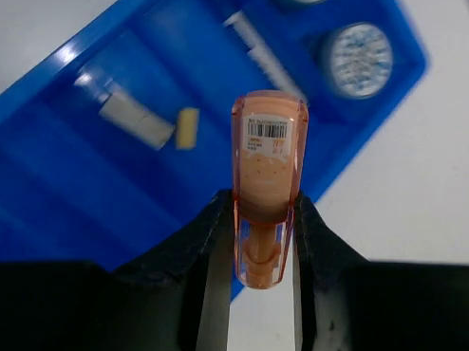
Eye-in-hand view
width (the orange capsule): 1.0 inches.
range to the orange capsule: 5.1 inches.
